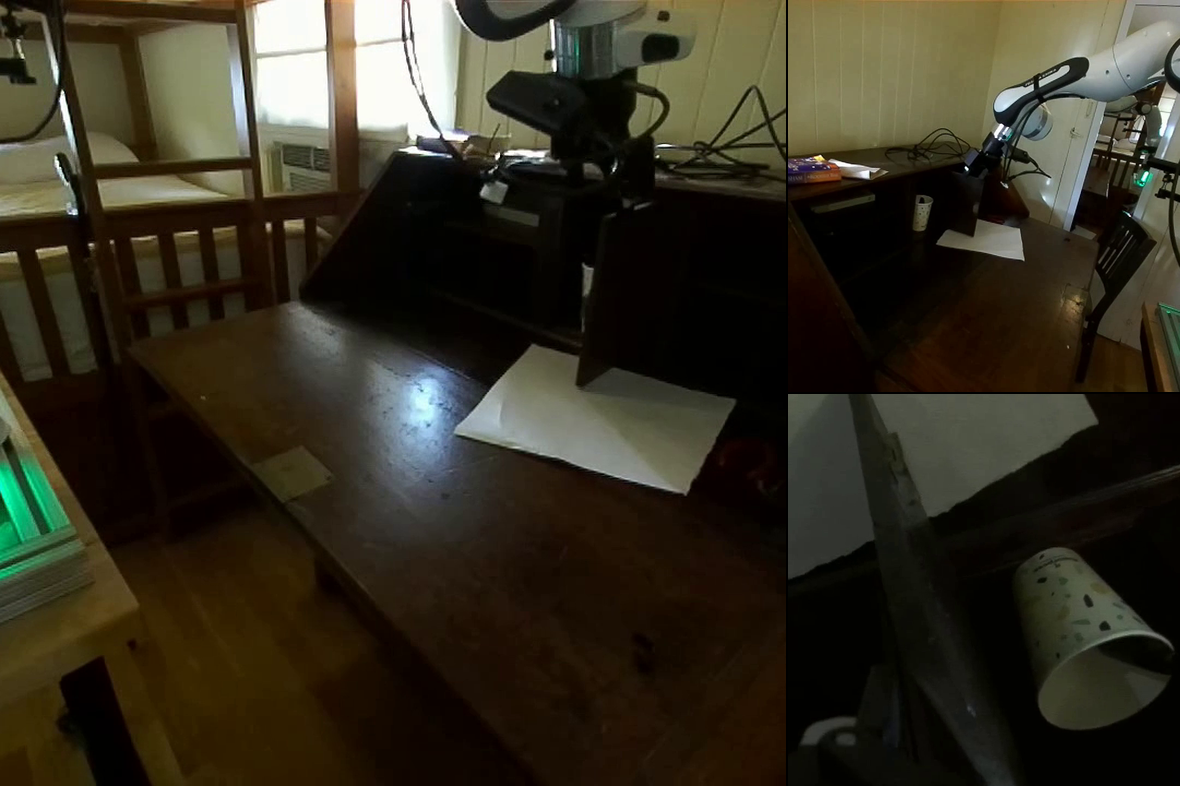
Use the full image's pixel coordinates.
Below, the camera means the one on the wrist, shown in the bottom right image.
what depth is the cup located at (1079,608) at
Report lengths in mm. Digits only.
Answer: 346
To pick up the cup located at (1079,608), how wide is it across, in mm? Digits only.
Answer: 80
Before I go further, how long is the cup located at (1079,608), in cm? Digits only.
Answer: 12.1
